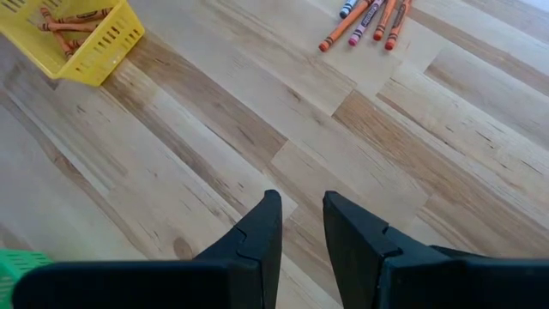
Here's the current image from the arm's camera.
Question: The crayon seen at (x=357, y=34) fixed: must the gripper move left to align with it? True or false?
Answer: False.

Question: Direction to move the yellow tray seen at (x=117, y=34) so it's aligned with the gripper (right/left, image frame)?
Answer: right

